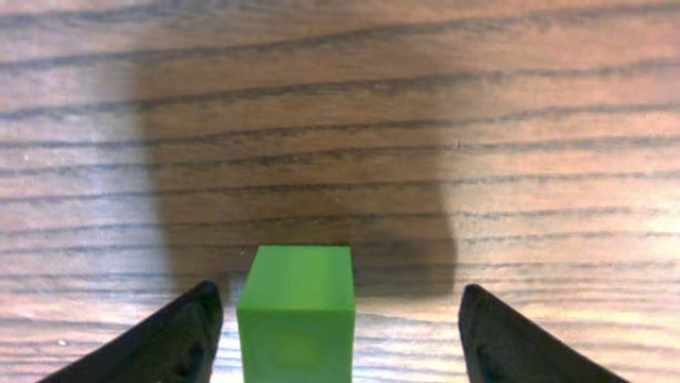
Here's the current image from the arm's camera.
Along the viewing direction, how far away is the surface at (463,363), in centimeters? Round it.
Maybe 9cm.
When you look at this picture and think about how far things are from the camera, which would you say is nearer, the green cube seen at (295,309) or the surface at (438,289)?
Closer: the green cube seen at (295,309)
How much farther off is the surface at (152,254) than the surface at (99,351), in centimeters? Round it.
Roughly 4cm farther from the camera.
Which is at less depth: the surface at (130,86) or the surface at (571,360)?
The surface at (571,360) is nearer the lens.
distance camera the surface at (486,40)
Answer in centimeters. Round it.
About 8cm from the camera.
